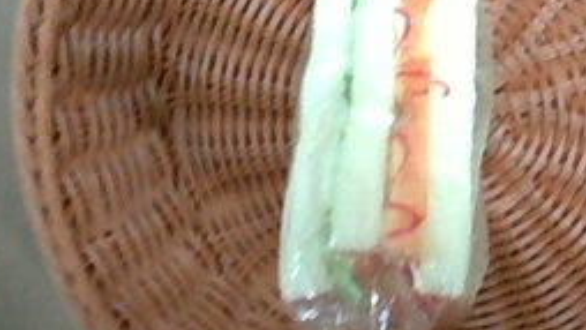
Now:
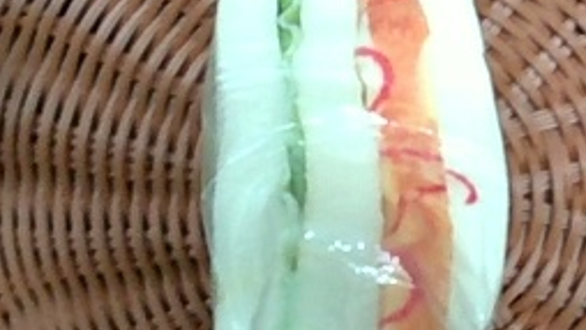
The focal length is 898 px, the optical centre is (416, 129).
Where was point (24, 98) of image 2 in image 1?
[201, 58]
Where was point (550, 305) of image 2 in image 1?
[560, 178]
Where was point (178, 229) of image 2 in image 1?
hidden
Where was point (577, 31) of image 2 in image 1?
out of view
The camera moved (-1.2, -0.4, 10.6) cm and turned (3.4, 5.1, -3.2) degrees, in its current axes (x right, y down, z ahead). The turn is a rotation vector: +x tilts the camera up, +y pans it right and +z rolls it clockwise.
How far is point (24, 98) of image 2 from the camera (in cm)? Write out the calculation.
Match in image 1: (201, 58)
Lens distortion: small
With the camera's turn undone = (201, 58) rotated by (-3.4, -5.1, 3.2) degrees = (118, 96)
Parallax in x = 118 - 24 = 94 px
Pixels from centre = 118 - 416 = -298 px
Depth = (focal length * move right - pixels from centre * move ahead) / parallax = (898 * (-1.2) - (-298) * 10.6) / 94 = (-1077.6 - (-3158.8)) / 94 = 2081.2 / 94 = 22.1 cm
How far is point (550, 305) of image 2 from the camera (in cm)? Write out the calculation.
Match in image 1: (560, 178)
Lens distortion: small
With the camera's turn undone = (560, 178) rotated by (-3.4, -5.1, 3.2) degrees = (475, 237)
Parallax in x = 475 - 550 = -75 px
Pixels from centre = 475 - 416 = 59 px
Depth = (focal length * move right - pixels from centre * move ahead) / parallax = (898 * (-1.2) - 59 * 10.6) / (-75) = (-1077.6 - 625.4) / (-75) = -1703 / (-75) = 22.7 cm
